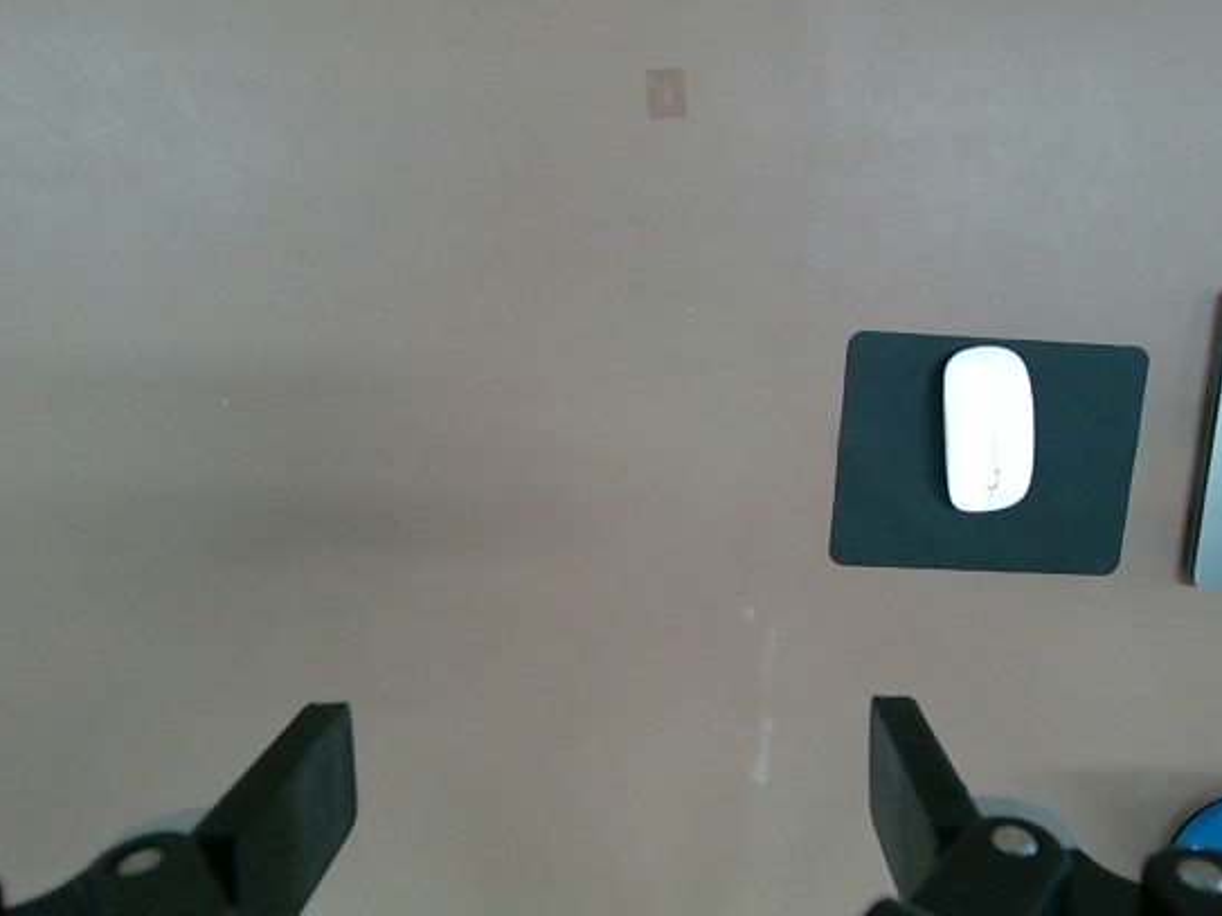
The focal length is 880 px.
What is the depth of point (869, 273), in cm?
56.7
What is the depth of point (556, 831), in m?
0.626
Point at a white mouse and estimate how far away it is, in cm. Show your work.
Pixel: (986, 376)
Edges: (989, 347), (989, 509)
Size in the image = 509 - 347 = 162 px
Real size ~ 10.7 cm
Distance from the camera = focal length * real size / size in the image = 880 * 10.7 / 162 = 58.1 cm
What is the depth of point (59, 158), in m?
0.537
